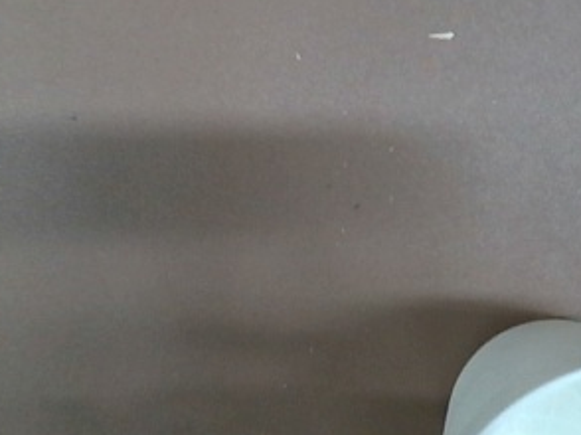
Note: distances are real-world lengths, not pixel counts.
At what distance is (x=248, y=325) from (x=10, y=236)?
0.235 feet

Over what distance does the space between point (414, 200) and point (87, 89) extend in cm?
9.5

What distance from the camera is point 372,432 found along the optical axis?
213mm

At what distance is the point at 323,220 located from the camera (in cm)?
21.0

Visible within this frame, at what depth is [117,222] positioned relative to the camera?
218 millimetres

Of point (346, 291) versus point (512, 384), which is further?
point (346, 291)

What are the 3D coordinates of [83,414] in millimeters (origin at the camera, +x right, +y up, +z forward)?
(-59, -56, 223)

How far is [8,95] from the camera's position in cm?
21.9

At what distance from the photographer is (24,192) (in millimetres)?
221

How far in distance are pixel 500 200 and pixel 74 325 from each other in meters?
0.124

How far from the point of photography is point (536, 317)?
0.205 metres

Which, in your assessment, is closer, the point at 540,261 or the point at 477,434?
the point at 477,434

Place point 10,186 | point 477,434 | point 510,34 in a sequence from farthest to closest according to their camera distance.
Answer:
point 10,186, point 510,34, point 477,434

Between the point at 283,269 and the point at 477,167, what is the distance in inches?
2.36

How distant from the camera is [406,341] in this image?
21.0cm

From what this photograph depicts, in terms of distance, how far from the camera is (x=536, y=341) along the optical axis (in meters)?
0.176

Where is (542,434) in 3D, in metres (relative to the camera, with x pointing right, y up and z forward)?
(0.069, -0.060, 0.204)

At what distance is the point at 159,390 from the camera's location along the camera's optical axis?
22.0 cm

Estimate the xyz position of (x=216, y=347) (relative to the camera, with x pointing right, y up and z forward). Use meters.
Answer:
(-0.020, -0.036, 0.217)

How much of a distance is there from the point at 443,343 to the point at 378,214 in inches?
1.57

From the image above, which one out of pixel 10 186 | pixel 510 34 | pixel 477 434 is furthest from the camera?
pixel 10 186

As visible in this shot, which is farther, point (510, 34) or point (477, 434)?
point (510, 34)

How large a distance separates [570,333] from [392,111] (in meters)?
0.074
